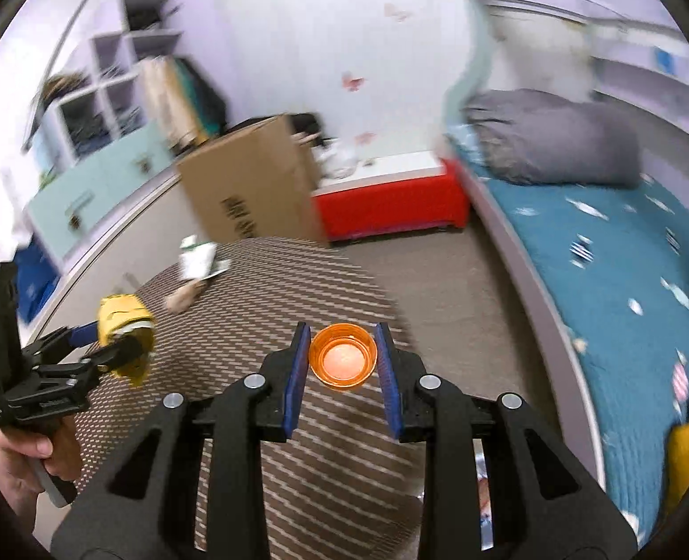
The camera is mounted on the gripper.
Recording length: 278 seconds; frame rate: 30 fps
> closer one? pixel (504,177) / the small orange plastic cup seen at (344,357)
small orange plastic cup seen at (344,357)
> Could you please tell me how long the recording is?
278 seconds.
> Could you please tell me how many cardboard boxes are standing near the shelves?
There is one cardboard box.
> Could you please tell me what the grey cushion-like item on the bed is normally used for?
Resting one's head.
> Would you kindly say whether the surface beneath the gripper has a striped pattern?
Yes, it does.
